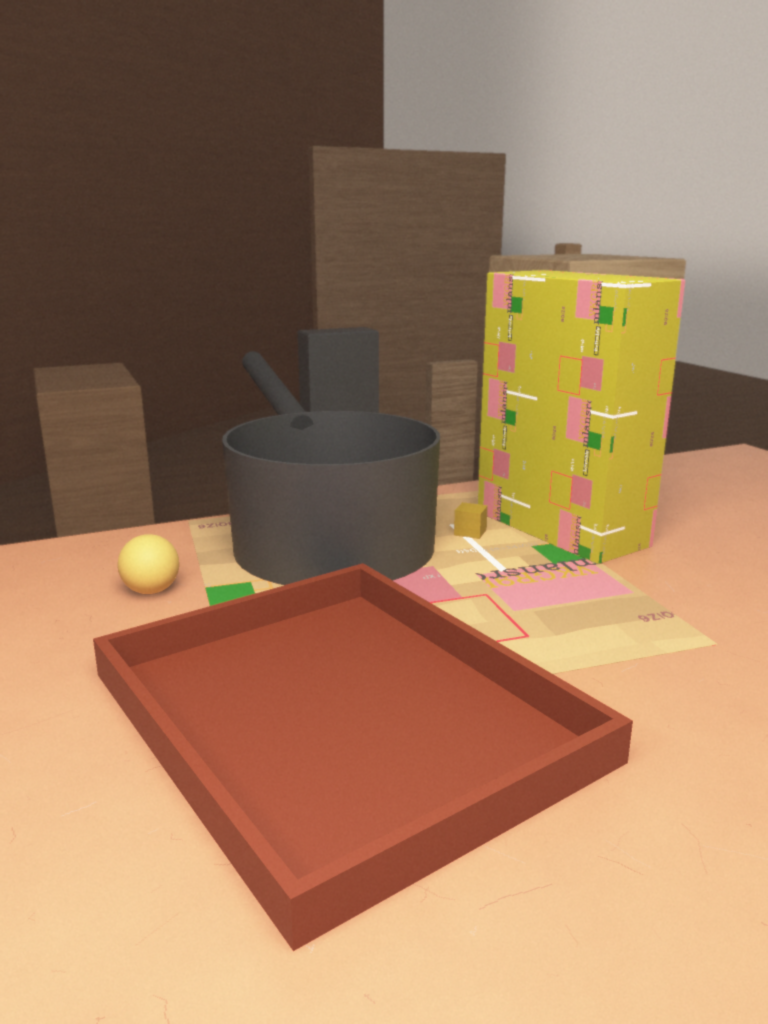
nearest pick (the pot located at (329, 500), the tray located at (351, 737)): the tray
lens-to-block located at (470, 520) distance: 67.9 cm
depth to the surface at (244, 519): 59.9 cm
shallower of the ball located at (148, 564) and the surface at (546, 723): the surface at (546, 723)
farther of the surface at (331, 725) and the surface at (558, 773): the surface at (331, 725)
the tray located at (351, 737) ↔ the block located at (470, 520) distance: 30.0 cm
camera proximity the surface at (745, 830) vs the surface at (547, 402): the surface at (745, 830)
the surface at (491, 165) depth estimate: 335.0 cm
